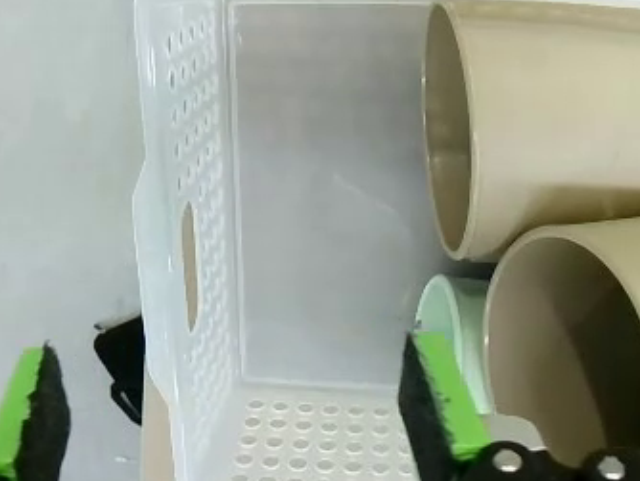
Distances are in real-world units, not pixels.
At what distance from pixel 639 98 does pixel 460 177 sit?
0.263 feet

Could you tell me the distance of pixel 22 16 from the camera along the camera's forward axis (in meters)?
1.131

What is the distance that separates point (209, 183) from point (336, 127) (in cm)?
5.6

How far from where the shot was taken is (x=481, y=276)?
302 mm

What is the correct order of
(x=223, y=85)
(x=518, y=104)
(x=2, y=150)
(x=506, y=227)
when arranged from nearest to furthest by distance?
1. (x=518, y=104)
2. (x=506, y=227)
3. (x=223, y=85)
4. (x=2, y=150)

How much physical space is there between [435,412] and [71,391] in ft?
5.038

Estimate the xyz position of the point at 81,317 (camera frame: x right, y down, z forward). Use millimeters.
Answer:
(-502, 169, 1410)

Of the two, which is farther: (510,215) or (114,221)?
(114,221)

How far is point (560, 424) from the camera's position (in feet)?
0.760

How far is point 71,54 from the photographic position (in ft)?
3.810

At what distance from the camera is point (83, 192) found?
1280mm

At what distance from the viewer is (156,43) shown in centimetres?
20.9

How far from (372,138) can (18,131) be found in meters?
1.133

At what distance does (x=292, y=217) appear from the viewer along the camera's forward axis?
0.982 feet

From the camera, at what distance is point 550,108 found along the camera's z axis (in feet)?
0.649

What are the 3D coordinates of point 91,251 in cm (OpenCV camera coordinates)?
(-45.6, 2.7, 133.7)

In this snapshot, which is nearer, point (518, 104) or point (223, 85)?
point (518, 104)

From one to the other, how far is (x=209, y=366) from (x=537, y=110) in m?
0.177

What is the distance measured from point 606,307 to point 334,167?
0.124 metres

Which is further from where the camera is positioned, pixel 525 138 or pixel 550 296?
pixel 550 296

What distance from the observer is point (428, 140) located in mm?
274

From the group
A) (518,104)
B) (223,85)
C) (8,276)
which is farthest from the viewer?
(8,276)

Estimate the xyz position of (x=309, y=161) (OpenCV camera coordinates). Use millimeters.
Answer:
(-4, -33, 288)
